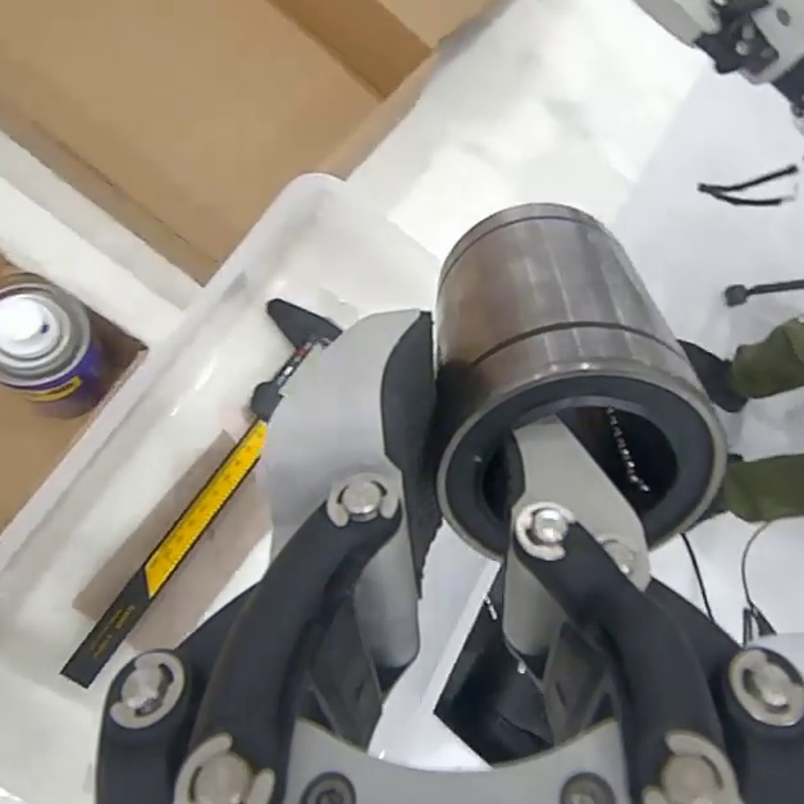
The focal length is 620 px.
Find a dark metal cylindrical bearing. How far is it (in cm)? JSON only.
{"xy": [548, 321], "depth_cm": 11.9}
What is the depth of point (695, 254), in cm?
165.7
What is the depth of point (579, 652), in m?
0.082
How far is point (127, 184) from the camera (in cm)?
36.5
